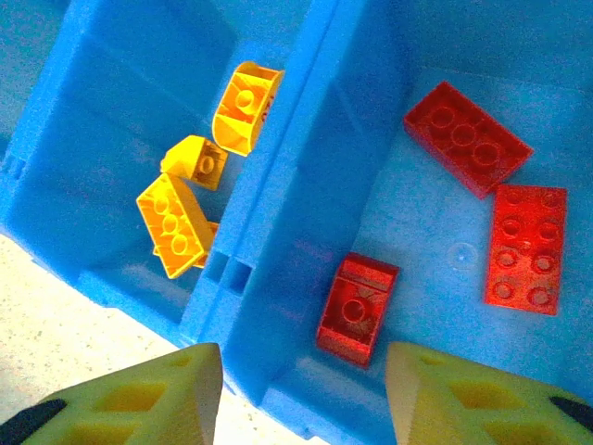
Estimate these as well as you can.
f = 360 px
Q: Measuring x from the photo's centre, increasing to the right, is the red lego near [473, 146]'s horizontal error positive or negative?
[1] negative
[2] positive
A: [2] positive
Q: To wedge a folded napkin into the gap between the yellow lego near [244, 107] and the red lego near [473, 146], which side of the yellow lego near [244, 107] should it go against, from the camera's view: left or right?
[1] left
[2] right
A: [2] right
